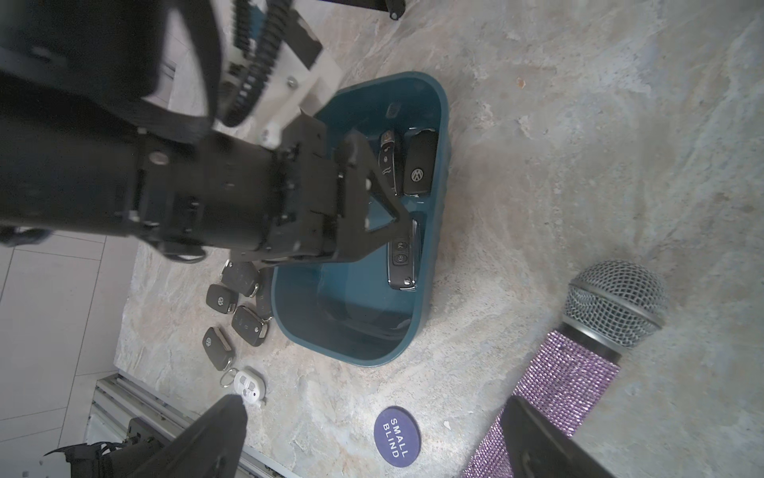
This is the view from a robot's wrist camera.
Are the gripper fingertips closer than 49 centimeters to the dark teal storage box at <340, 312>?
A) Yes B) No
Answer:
A)
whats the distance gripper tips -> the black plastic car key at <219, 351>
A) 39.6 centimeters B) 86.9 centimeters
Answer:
A)
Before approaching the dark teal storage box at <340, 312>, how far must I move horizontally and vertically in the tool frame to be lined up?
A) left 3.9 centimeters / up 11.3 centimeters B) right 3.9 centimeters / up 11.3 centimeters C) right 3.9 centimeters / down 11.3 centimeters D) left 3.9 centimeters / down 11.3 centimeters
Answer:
D)
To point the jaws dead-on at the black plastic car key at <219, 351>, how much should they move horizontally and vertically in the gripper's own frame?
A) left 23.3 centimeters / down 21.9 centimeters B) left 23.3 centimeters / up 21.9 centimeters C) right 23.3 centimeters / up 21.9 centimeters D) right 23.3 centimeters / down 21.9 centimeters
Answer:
A)
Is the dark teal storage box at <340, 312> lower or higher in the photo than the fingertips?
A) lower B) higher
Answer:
B)
